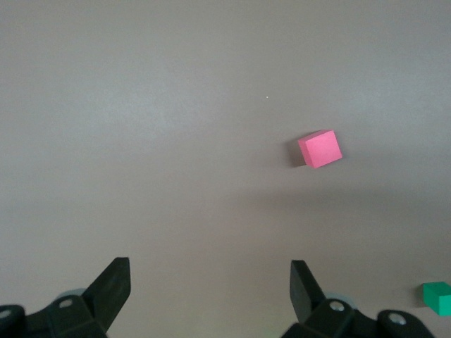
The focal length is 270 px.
To be in line with the pink cube, the fingertips should slide 192mm right.
The fingertips would draw even with the pink cube after a forward move of 383mm.
In the wrist camera image, the vertical offset of the pink cube from the gripper's pointing line is 76mm up.
